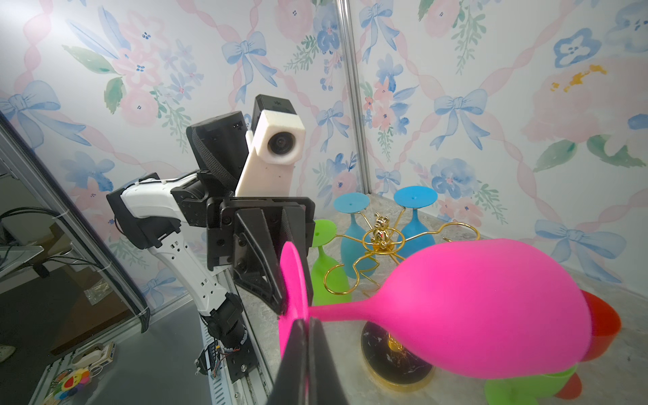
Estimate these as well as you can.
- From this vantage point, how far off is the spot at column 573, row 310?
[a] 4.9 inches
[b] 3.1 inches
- a
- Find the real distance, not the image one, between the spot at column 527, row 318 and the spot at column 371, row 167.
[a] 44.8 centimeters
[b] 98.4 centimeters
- b
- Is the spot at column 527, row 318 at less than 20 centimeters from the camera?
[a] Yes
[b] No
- a
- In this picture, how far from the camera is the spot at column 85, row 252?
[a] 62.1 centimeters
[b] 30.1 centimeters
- a
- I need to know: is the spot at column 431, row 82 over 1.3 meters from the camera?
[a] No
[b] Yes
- a
